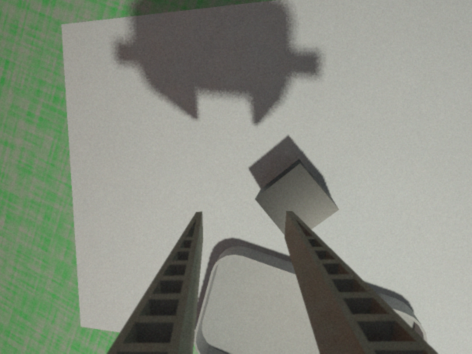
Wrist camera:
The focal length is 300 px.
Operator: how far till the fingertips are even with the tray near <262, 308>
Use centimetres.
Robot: 9.7 cm
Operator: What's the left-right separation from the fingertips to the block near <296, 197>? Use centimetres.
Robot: 4.6 cm to the right
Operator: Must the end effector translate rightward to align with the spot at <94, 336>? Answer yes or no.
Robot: no
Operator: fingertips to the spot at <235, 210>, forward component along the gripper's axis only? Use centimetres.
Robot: 12.6 cm
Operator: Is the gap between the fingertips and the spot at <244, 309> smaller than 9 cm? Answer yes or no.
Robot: no
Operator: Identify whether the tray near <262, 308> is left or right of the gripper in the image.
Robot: right
